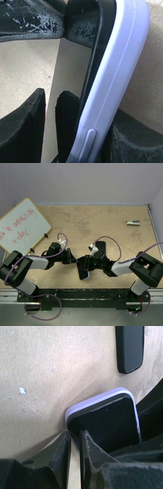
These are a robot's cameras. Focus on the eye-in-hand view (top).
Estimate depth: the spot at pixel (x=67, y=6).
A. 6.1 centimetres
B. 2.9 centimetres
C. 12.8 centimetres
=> C
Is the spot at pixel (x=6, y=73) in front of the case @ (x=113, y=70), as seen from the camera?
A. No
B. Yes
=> A
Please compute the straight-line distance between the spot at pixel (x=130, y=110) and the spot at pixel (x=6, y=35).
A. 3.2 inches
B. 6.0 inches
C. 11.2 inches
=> A
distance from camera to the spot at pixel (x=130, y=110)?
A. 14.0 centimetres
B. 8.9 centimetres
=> A
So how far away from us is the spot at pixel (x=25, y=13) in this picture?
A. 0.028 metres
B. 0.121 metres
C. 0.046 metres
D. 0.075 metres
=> B
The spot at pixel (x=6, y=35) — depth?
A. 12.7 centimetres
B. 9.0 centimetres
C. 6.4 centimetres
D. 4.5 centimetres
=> A
